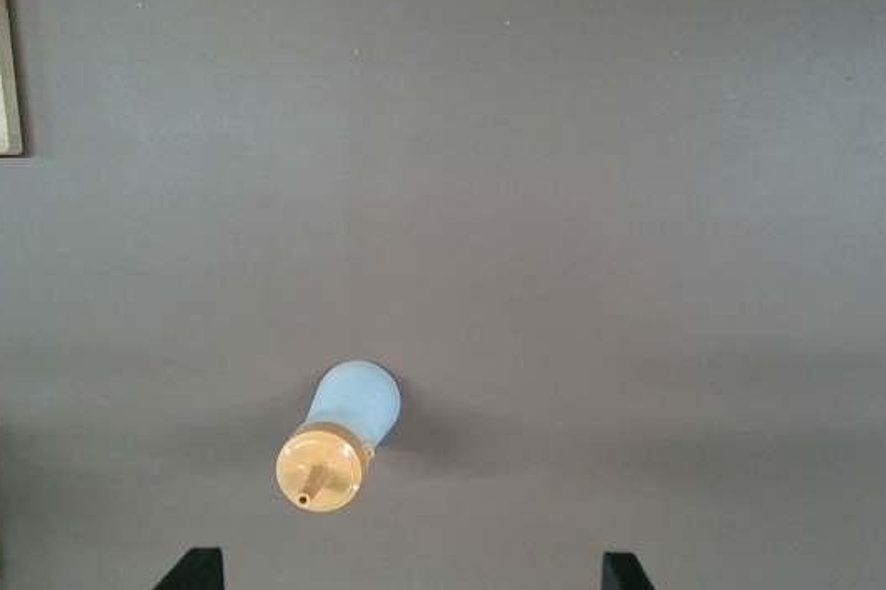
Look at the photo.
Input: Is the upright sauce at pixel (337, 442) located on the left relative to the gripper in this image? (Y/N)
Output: Y.
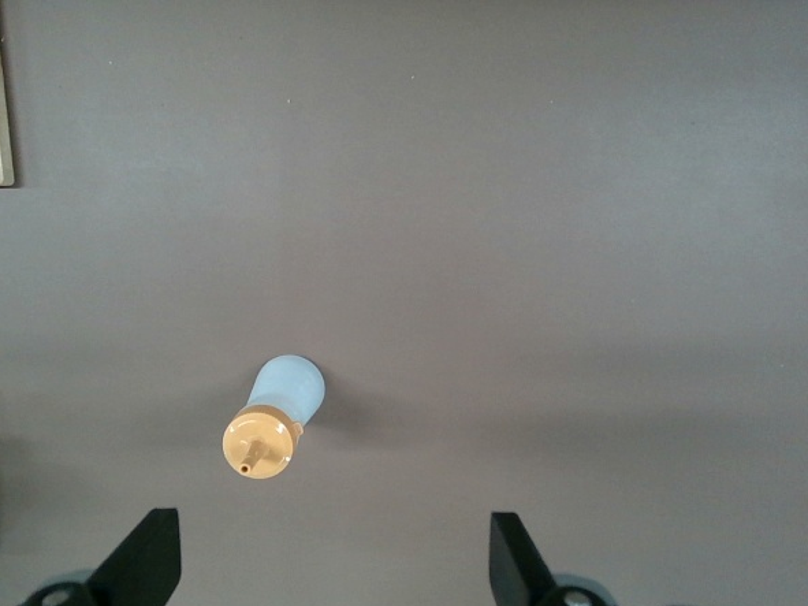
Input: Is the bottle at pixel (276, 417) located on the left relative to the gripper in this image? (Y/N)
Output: Y.
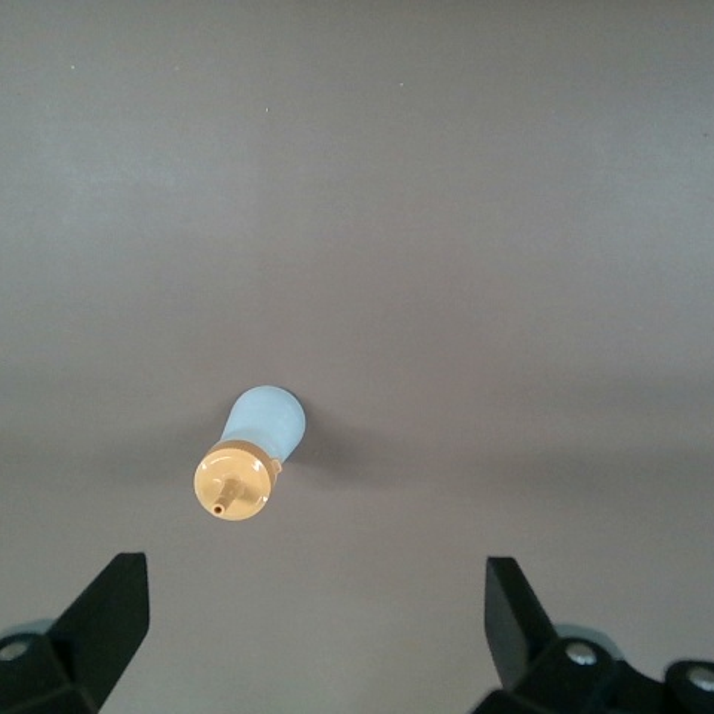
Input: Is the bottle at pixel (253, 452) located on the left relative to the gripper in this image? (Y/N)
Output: Y.
